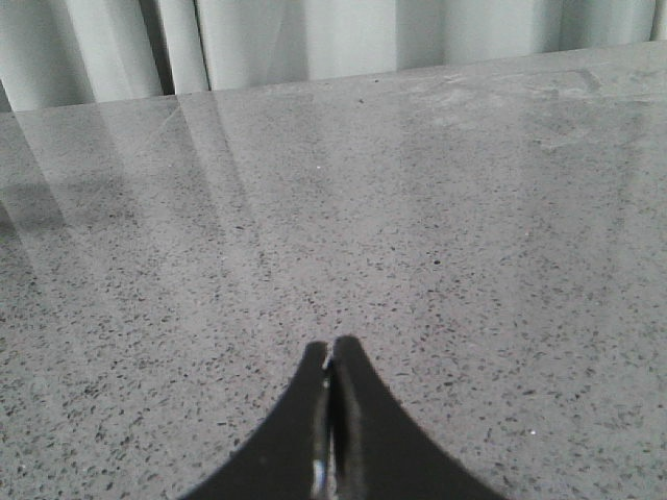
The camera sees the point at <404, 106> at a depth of 0.494 metres.
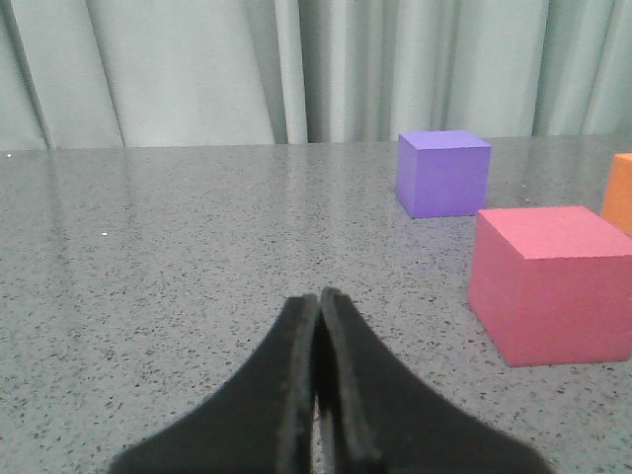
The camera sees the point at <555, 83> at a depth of 0.649 metres.
